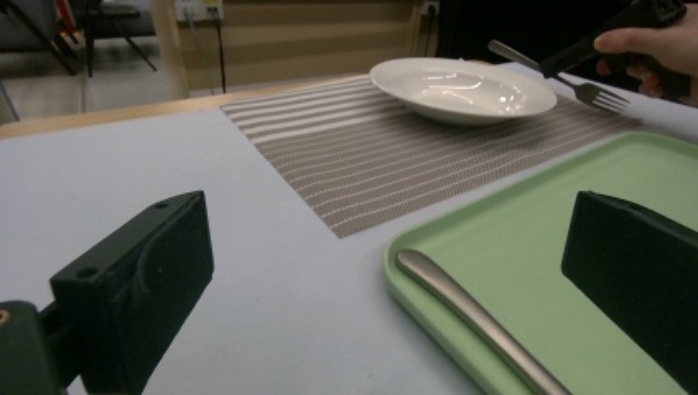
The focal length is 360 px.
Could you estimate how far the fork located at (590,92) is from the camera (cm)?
45.9 centimeters

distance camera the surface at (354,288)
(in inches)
7.8 inches

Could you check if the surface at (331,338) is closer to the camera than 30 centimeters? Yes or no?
Yes

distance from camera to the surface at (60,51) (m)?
2.662 meters

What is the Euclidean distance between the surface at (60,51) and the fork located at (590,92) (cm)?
345.4 centimeters

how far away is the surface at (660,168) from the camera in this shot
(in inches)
13.1 inches

